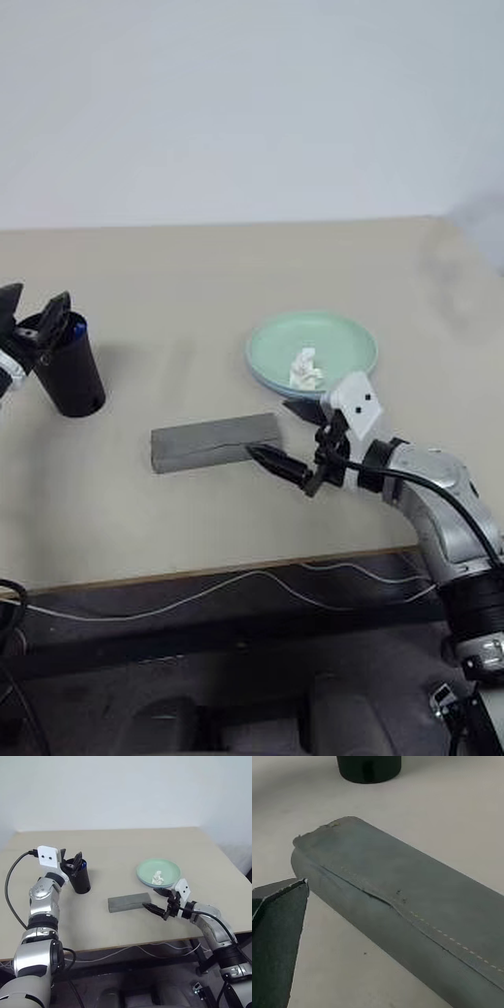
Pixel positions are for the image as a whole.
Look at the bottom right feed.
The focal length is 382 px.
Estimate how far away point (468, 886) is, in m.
0.182
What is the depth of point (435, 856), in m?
0.249
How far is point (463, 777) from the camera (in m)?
0.340
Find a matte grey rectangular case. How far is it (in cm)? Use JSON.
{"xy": [429, 920], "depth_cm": 16.6}
